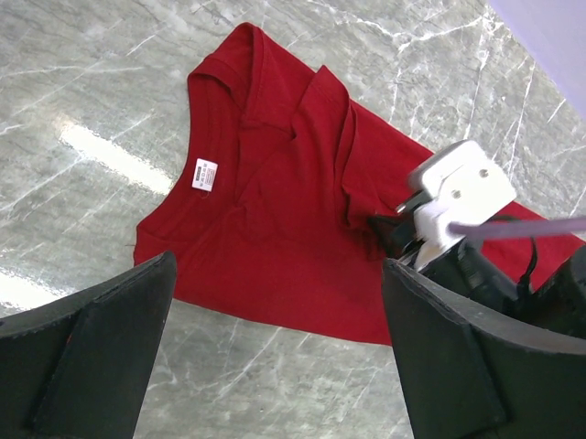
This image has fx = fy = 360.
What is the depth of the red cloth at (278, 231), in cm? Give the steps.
Actual size: about 26.2 cm
Edges: (253, 320), (325, 67)
Size in the image = sqrt((325 - 253)^2 + (320 - 67)^2) = 263 px
Distance = focal length * actual size / size in the image = 360 * 26.2 / 263 = 35.9 cm
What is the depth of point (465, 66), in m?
0.469
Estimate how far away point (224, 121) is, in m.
0.324
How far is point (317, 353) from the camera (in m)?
0.377
